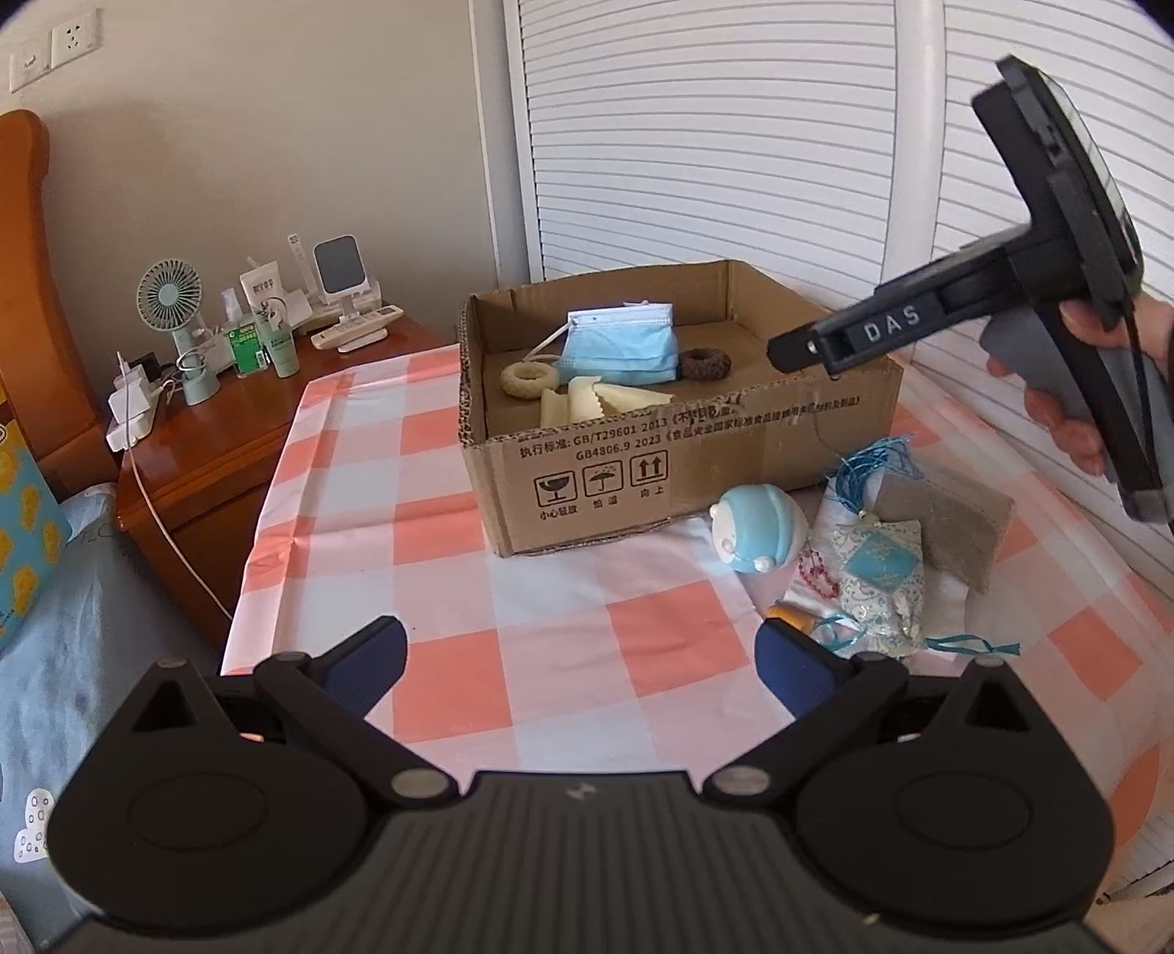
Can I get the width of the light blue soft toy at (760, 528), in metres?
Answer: roughly 0.047m
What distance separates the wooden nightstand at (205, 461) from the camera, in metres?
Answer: roughly 0.513m
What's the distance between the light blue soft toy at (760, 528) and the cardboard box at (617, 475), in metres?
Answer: roughly 0.076m
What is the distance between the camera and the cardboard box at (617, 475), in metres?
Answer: roughly 0.276m
